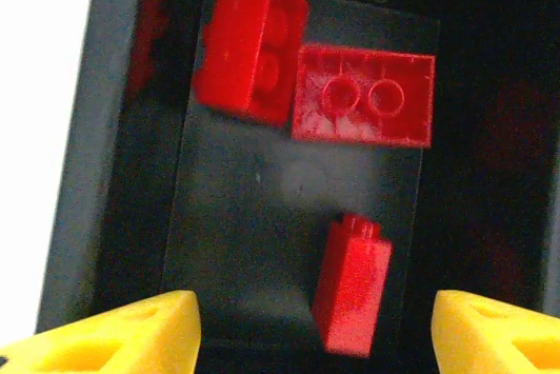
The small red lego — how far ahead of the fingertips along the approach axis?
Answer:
roughly 3.7 cm
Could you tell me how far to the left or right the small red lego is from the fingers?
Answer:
1.2 cm to the right
